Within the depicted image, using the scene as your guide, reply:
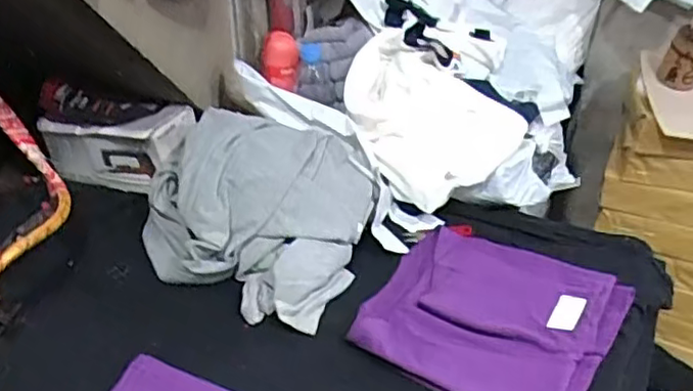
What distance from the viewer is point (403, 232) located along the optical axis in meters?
1.008

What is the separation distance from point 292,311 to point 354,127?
0.331m

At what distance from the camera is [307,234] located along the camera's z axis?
0.904m

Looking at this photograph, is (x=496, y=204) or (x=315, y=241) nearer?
(x=315, y=241)

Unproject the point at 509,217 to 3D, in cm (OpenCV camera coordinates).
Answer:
(24.6, 3.3, 100.6)

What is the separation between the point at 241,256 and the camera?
35.78 inches

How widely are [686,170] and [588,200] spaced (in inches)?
13.65

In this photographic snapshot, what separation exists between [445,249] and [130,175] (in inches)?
20.64

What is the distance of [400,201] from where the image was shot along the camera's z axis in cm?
101.5

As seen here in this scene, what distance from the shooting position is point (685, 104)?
4.263ft

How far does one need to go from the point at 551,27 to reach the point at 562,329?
30.47 inches

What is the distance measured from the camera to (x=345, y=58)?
3.684 feet

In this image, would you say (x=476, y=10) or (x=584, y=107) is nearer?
(x=476, y=10)

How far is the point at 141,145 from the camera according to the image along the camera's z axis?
3.378 feet

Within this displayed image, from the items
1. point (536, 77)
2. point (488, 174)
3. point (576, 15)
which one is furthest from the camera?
point (576, 15)

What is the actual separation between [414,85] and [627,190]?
620 millimetres

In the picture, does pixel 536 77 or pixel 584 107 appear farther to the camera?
pixel 584 107

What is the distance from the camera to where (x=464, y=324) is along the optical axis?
2.717 ft

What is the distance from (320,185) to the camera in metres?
0.933

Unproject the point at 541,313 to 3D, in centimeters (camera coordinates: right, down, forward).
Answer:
(24.7, 15.0, 84.3)

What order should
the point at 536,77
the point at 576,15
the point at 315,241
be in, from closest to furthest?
the point at 315,241
the point at 536,77
the point at 576,15

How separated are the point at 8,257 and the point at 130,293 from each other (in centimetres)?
17.3

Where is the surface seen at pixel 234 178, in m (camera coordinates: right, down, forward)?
(-0.152, -0.023, 0.903)
